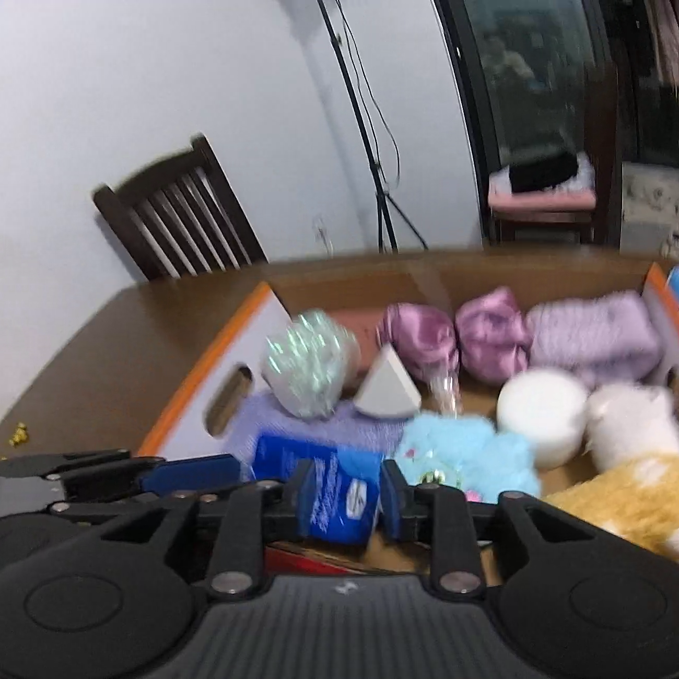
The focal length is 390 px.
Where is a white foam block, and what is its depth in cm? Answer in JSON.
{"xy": [388, 392], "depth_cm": 24.5}
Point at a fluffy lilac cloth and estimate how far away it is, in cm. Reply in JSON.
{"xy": [261, 413], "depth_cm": 26.4}
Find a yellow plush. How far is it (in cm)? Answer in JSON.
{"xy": [653, 501], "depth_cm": 12.4}
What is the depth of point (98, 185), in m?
0.64
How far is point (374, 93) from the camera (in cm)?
125.1
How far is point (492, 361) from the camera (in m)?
0.25
